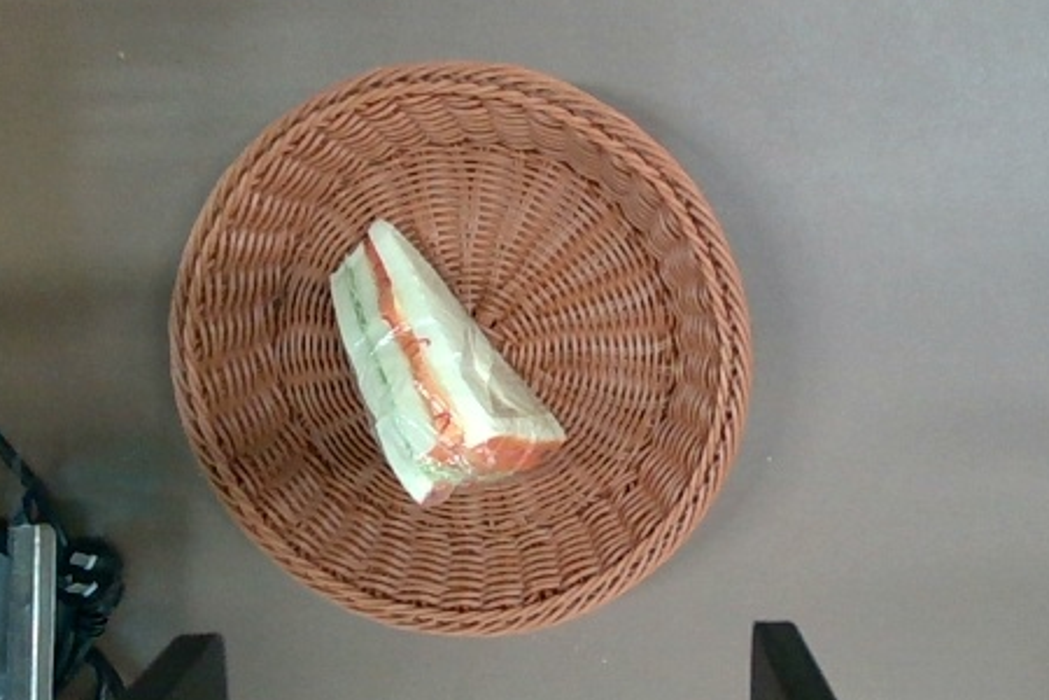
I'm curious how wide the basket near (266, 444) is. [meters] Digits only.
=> 0.288
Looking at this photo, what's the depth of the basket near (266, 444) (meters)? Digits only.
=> 0.488
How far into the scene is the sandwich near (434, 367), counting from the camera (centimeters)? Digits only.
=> 40.3
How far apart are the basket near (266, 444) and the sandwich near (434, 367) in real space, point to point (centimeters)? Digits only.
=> 14.6
